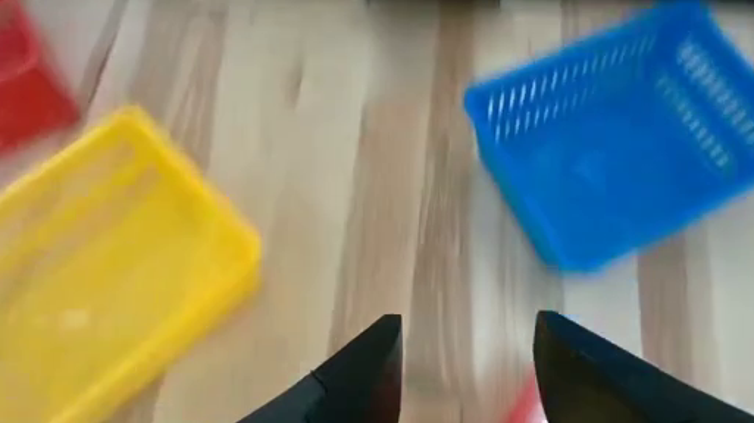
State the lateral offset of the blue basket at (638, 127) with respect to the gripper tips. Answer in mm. 134 mm right
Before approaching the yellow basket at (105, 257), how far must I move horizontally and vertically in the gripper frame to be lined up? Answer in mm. 191 mm left; 43 mm down
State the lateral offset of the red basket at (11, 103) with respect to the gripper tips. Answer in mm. 240 mm left
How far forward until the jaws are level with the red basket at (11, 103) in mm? 182 mm
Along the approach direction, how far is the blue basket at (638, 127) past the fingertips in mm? 224 mm
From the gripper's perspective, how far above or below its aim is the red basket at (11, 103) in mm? 41 mm up
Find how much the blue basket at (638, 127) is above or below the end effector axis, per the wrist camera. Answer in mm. 23 mm up
